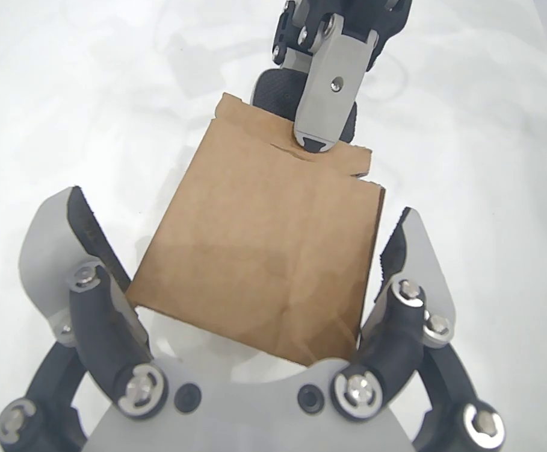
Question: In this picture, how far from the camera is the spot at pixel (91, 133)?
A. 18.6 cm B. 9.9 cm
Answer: A

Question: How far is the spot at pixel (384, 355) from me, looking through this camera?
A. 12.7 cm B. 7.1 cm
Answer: B

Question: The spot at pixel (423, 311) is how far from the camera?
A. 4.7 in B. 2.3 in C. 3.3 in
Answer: C

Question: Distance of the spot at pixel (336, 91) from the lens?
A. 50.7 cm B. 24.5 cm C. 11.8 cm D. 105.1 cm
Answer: C

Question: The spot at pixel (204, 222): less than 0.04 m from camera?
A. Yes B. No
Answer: B

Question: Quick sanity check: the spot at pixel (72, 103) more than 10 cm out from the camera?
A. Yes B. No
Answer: A

